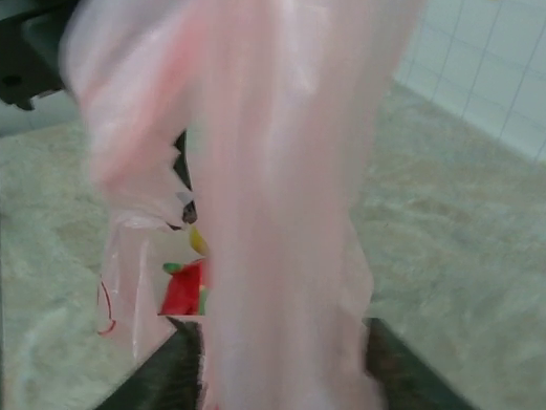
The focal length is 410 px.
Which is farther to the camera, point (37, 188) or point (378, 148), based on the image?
point (378, 148)

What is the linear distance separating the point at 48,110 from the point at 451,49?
2.370 ft

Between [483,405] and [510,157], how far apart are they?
1.335ft

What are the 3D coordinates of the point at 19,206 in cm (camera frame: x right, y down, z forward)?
(-33.5, 0.1, 53.8)

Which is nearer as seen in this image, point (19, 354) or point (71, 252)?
point (19, 354)

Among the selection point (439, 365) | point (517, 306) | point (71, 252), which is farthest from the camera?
point (71, 252)

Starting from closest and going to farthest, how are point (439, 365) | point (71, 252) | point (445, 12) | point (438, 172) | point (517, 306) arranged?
1. point (439, 365)
2. point (517, 306)
3. point (71, 252)
4. point (438, 172)
5. point (445, 12)

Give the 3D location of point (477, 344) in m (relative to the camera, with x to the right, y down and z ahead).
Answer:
(0.193, 0.132, 0.389)

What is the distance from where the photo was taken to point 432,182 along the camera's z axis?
22.51 inches

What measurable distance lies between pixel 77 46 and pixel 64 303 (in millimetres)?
369

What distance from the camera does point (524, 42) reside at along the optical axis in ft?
1.956

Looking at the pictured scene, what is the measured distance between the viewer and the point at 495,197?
54.8 cm

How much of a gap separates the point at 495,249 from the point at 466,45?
38.6cm

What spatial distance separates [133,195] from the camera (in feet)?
0.449

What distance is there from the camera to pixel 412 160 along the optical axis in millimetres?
611

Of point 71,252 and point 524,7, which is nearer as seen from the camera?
point 71,252

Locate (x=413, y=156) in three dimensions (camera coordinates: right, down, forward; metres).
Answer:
(0.214, -0.074, 0.621)

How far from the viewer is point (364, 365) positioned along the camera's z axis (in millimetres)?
85

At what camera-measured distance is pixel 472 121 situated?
719 millimetres

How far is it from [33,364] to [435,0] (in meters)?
0.788

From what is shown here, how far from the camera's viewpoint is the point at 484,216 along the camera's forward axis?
0.521 meters

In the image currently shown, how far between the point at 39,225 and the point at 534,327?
0.568 metres

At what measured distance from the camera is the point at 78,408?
0.346m
